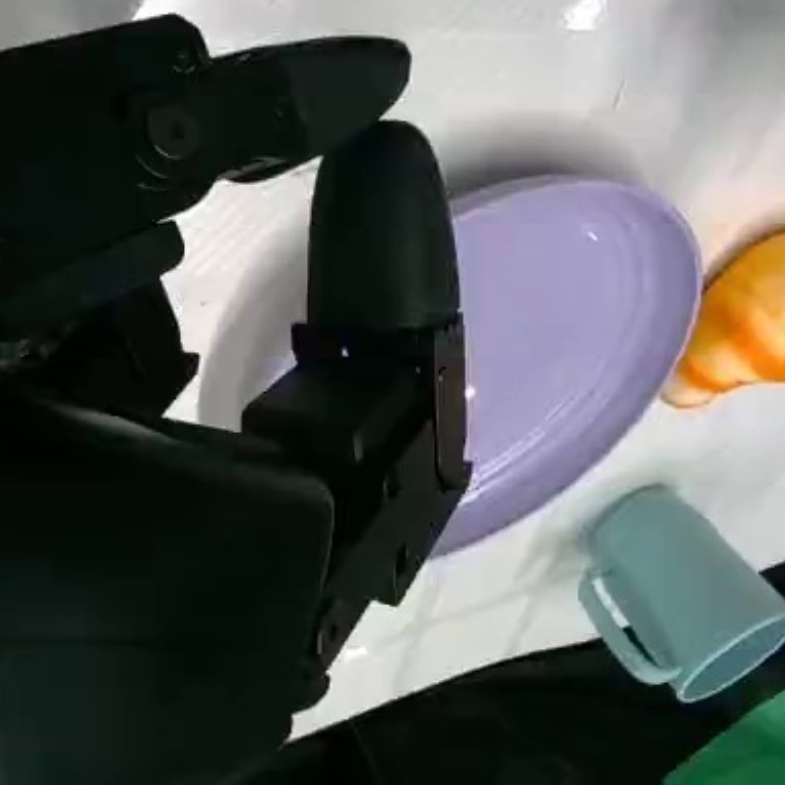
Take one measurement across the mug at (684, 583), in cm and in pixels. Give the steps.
Real span ≈ 8.8 cm
Edges: (614, 654), (726, 543)
Apparent span = √((726 - 614)² + (654 - 543)²) = 158 px
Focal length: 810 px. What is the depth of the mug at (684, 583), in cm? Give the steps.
Depth = focal length × real span / apparent span = 810 × 8.8 / 158 = 45.1 cm
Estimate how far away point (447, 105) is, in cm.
24.6
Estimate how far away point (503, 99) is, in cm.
25.3
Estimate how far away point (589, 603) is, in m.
0.454
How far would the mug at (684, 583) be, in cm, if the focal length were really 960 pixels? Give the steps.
Depth = focal length × real span / apparent span = 960 × 8.8 / 158 = 53.5 cm
